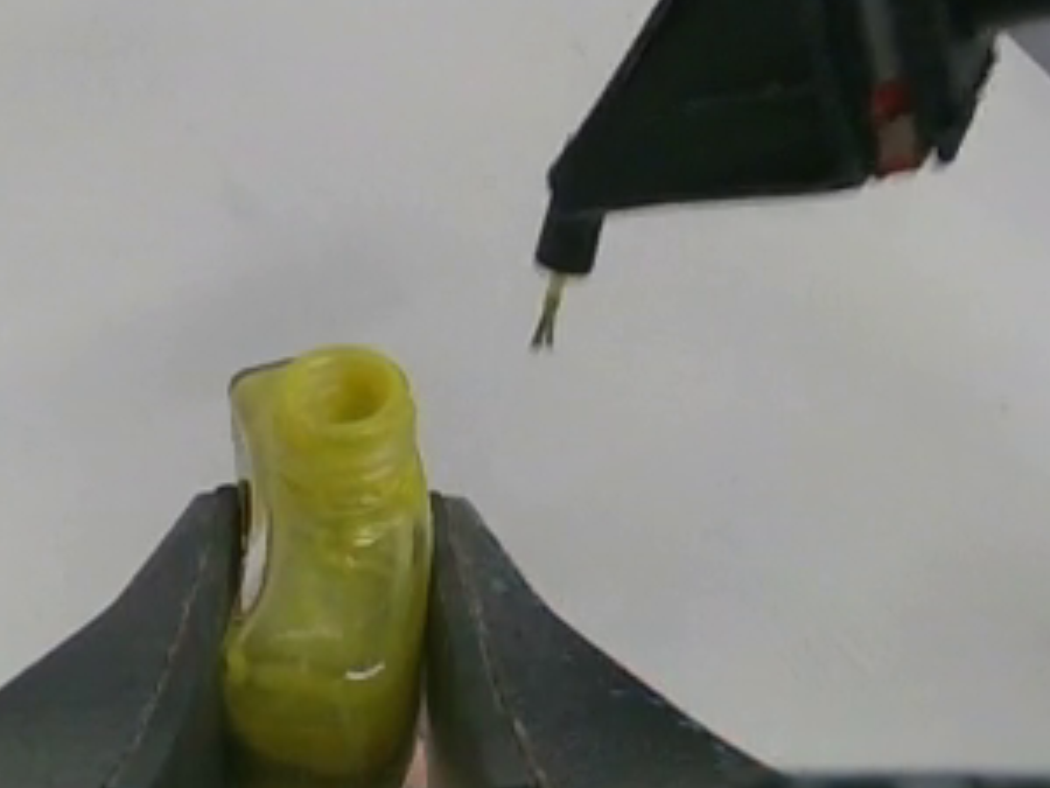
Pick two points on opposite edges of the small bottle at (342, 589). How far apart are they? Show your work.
Physical size ≈ 1.6 cm
Edge pixels: (244, 587), (426, 592)
Size in pixels = √((426 − 244)² + (592 − 587)²) = 182 px
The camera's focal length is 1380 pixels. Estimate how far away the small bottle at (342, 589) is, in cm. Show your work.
Distance from the camera = focal length × physical size / size in pixels = 1380 × 1.6 / 182 = 12.1 cm
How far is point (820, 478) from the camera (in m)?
0.613
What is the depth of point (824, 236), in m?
0.694
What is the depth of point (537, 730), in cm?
8.5
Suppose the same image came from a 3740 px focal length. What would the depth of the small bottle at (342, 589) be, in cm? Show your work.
Distance from the camera = focal length × physical size / size in pixels = 3740 × 1.6 / 182 = 32.9 cm
